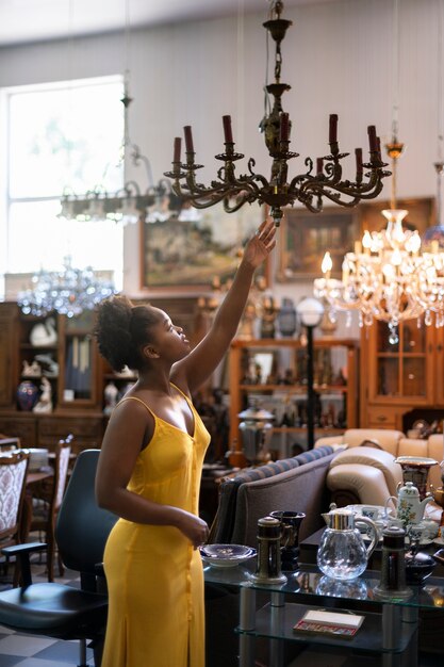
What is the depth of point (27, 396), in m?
10.48
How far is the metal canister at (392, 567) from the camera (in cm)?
284.2
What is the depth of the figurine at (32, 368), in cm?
1063.3
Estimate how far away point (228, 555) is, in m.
3.19
